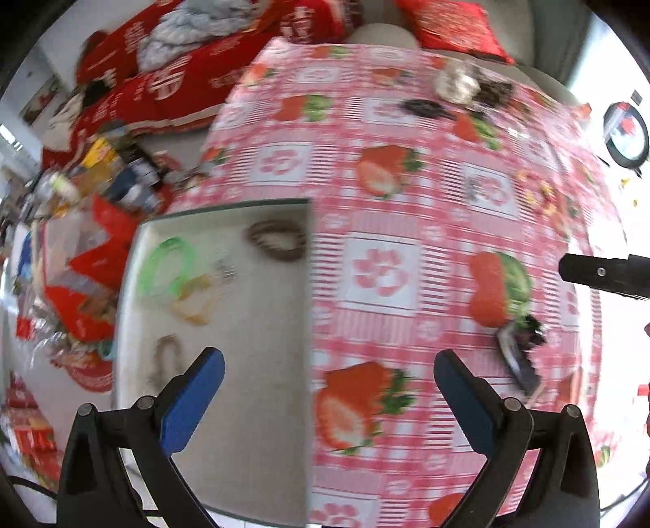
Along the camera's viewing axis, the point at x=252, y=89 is 348 millimetres out.
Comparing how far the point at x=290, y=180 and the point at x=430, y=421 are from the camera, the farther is the point at x=290, y=180.
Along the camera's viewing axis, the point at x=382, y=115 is 290 millimetres out.
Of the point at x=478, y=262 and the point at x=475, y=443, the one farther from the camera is the point at x=478, y=262.
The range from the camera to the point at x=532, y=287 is 201 millimetres.
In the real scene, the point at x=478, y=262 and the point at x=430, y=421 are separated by 157 millimetres, point to point.
